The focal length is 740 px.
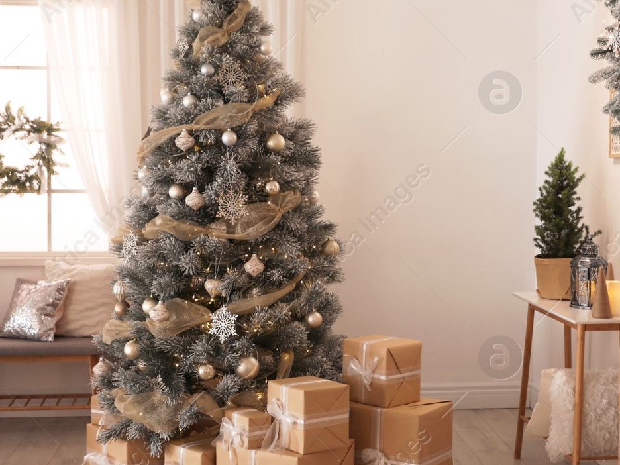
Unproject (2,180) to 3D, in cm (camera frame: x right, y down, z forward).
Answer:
(-166, -28, 419)

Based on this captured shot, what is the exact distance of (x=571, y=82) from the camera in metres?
3.68

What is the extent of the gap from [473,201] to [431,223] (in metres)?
0.27

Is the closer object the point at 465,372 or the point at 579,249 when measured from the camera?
the point at 579,249

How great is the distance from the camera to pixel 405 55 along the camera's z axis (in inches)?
162

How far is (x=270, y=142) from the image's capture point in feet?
9.63

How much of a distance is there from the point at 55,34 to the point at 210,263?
1.89 metres

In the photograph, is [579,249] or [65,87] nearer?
[579,249]

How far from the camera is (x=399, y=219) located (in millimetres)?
4152

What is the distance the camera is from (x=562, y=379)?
9.59 ft

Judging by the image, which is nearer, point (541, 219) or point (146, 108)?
point (541, 219)

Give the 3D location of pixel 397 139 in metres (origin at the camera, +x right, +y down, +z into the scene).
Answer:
(0.49, -0.52, 4.13)

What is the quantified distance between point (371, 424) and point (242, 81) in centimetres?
142

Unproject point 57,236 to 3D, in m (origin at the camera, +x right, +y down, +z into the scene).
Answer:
(-1.41, 0.02, 4.31)

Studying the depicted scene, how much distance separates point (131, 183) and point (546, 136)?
2.29 m

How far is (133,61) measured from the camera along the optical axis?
406 centimetres

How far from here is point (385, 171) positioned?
163 inches

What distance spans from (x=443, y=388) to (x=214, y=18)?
7.94 ft

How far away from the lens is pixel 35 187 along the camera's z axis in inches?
165

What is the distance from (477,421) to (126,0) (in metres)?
2.95

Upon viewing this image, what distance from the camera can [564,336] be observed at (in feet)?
11.4
